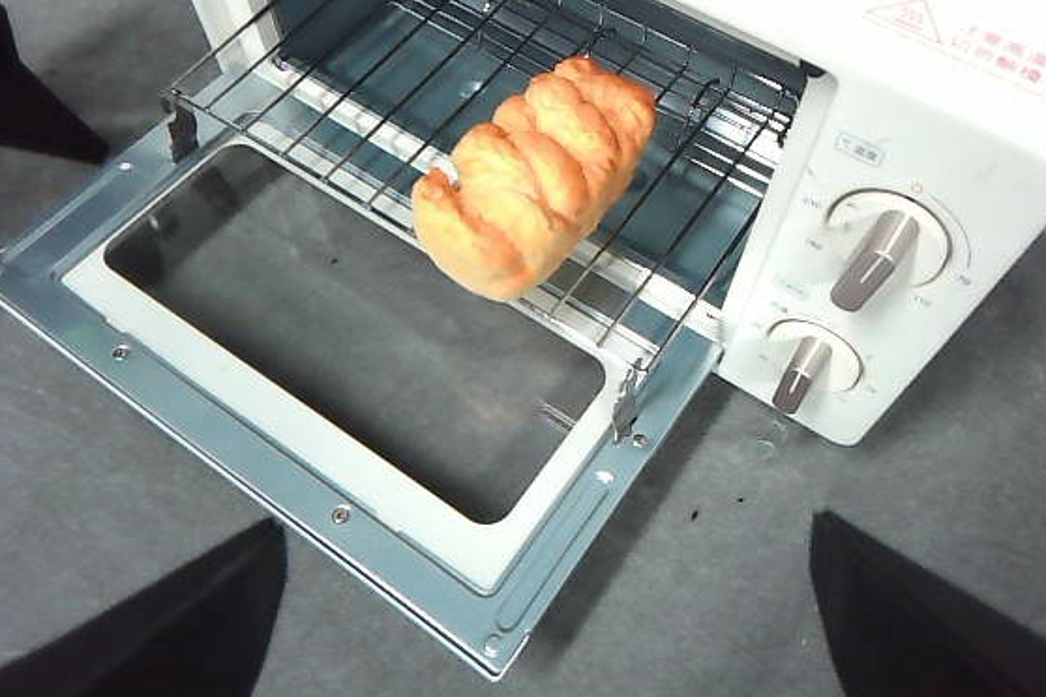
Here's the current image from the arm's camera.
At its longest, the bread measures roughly 10cm.
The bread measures 6cm across.
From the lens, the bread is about 30cm away.
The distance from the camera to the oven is 22cm.
